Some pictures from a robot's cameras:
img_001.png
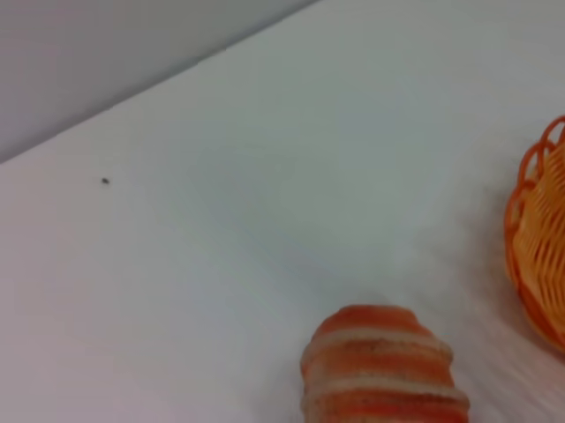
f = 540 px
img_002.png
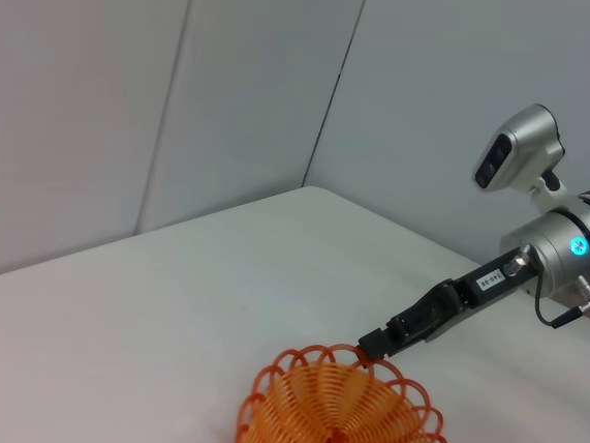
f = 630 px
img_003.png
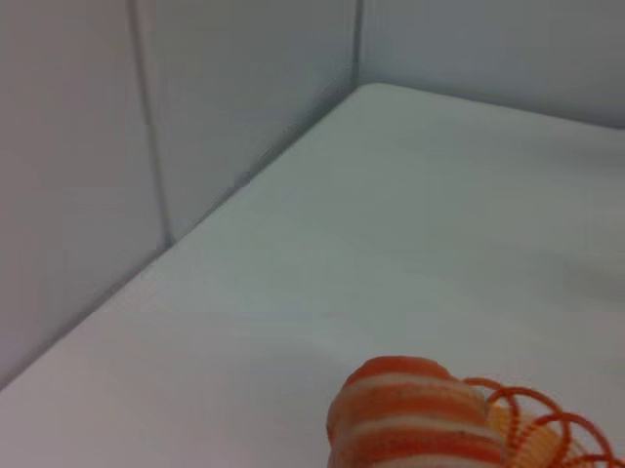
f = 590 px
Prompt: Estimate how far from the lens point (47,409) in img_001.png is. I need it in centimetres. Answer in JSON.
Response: {"value_cm": 28.6}

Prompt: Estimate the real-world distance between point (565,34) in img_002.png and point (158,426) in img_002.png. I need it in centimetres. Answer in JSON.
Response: {"value_cm": 69.6}

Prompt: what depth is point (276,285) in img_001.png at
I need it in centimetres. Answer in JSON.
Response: {"value_cm": 31.0}

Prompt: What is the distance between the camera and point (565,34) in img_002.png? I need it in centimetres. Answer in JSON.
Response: {"value_cm": 81.7}

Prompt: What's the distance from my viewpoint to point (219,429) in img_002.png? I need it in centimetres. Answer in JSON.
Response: {"value_cm": 45.5}

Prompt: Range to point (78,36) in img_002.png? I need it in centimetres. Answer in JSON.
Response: {"value_cm": 51.4}

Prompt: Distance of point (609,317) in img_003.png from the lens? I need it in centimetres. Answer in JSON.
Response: {"value_cm": 45.4}

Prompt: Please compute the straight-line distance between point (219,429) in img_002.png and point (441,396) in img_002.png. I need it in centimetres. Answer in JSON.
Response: {"value_cm": 22.5}

